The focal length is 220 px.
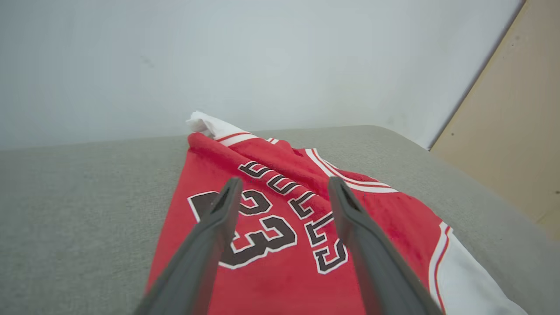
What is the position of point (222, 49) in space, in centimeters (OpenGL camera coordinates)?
(-12.2, 22.5, -47.7)

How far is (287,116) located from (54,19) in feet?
1.73

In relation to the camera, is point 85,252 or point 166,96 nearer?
point 85,252

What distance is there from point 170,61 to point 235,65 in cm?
13.8

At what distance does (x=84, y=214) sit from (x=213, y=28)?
16.01 inches

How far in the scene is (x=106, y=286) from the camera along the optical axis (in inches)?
5.82

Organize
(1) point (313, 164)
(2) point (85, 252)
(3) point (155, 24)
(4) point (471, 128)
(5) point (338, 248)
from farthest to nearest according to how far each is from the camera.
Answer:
1. (4) point (471, 128)
2. (3) point (155, 24)
3. (1) point (313, 164)
4. (5) point (338, 248)
5. (2) point (85, 252)

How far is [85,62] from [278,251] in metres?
0.47

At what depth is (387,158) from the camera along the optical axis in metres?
0.45

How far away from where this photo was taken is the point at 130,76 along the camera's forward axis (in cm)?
42.0

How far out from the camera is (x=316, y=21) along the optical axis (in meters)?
0.55

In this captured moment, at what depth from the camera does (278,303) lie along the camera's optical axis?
0.500ft

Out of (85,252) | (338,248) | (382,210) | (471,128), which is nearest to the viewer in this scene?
(85,252)

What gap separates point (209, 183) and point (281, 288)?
0.439ft

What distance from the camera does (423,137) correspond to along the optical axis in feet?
3.99

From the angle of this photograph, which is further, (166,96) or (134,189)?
(166,96)

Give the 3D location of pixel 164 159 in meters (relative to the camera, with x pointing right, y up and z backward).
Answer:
(-0.153, -0.011, -0.290)

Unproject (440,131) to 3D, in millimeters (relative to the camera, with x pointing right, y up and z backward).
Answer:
(982, 120, -1290)

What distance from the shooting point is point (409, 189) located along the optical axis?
351 mm

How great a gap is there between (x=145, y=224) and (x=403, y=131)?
1.15 m

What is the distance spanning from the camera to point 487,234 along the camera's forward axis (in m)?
0.31

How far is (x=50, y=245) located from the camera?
0.534ft
